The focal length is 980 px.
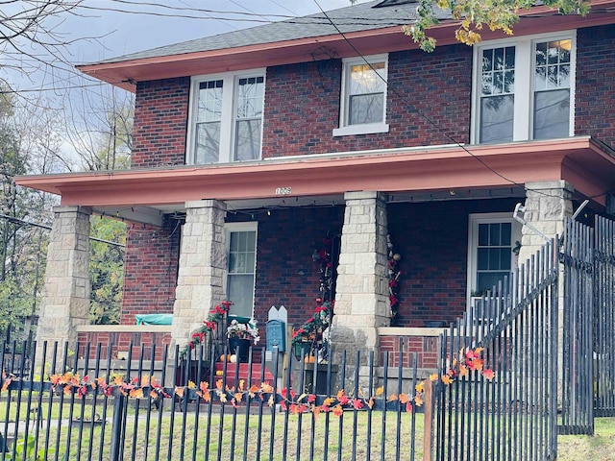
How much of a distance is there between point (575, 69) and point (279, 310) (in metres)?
6.61

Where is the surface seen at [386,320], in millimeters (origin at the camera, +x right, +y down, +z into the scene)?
(1308, 1483, 16125)

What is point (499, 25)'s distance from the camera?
45.2ft

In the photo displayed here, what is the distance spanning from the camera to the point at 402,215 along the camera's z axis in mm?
18453

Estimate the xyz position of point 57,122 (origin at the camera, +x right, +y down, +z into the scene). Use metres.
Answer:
(-9.82, -4.24, 38.31)

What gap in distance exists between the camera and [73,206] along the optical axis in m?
18.6

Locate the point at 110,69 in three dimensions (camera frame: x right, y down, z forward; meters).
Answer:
(-4.07, -3.32, 20.16)

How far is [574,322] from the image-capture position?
9.30 metres

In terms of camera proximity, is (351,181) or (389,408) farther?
(351,181)

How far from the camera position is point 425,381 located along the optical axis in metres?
6.46

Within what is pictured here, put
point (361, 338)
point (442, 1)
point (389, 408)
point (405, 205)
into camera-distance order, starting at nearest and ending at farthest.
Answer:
point (389, 408)
point (442, 1)
point (361, 338)
point (405, 205)

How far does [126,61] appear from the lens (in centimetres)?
1986

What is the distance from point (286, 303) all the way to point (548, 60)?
22.2 feet

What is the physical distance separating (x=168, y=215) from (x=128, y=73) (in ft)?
10.2

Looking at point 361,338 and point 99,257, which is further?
point 99,257

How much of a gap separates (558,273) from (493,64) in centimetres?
902

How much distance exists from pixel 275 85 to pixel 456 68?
12.2 ft

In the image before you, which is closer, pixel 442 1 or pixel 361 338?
pixel 442 1

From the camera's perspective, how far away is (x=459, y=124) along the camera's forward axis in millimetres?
17281

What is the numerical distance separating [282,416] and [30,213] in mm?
26604

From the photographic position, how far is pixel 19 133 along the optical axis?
37250mm

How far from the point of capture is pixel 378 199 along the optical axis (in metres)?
16.0

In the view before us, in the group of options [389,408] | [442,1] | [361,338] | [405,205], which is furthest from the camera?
[405,205]
